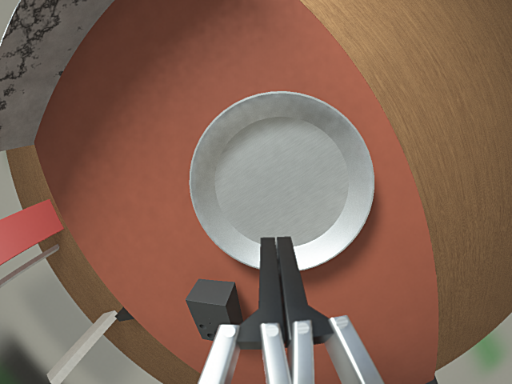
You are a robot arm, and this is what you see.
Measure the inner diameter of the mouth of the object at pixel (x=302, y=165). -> 25 centimetres.
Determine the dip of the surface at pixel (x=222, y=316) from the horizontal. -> 0 degrees.
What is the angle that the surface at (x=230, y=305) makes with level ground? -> 90 degrees.
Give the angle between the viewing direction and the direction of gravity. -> 18 degrees.
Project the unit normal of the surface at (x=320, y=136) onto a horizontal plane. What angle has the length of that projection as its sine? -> 0 degrees.
